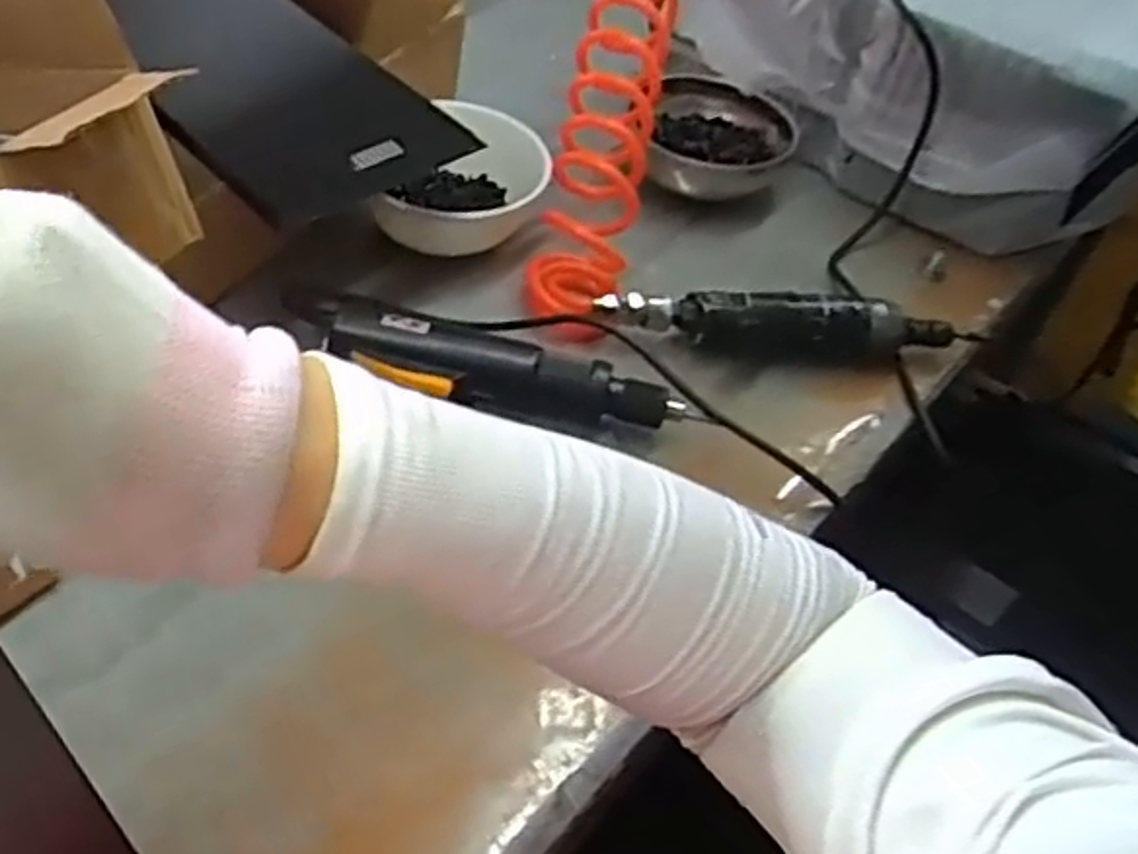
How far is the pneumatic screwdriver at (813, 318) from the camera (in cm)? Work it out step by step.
Edge pixels: (623, 323), (977, 333)
Physical size across the view ≈ 23.5 cm
Apparent size = sqrt((977 - 623)^2 + (333 - 323)^2) = 354 px
Focal length ≈ 1080 px
Depth = focal length * physical size / apparent size = 1080 * 23.5 / 354 = 71.7 cm
